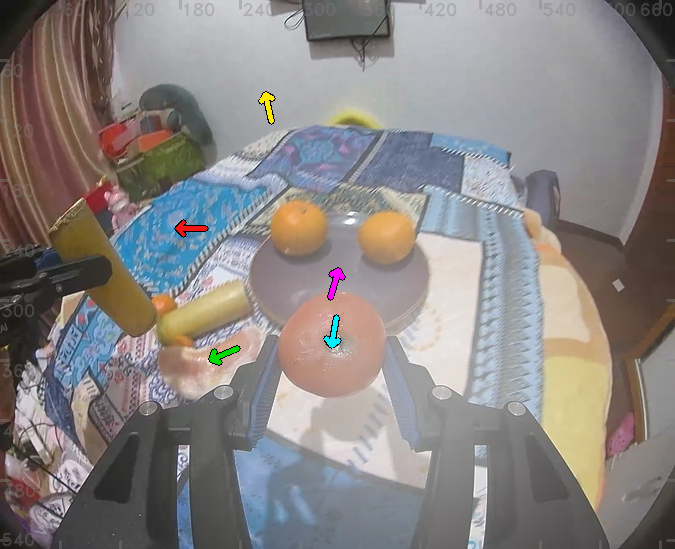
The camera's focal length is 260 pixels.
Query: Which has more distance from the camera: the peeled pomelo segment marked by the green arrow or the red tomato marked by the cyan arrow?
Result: the peeled pomelo segment
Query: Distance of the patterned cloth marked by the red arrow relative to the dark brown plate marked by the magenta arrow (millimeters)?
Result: approx. 268 mm
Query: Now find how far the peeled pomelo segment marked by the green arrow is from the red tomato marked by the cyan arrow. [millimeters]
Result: approx. 146 mm
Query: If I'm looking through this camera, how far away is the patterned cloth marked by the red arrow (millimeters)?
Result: approx. 358 mm
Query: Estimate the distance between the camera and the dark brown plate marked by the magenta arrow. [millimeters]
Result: approx. 292 mm
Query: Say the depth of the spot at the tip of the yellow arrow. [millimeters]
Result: approx. 1131 mm
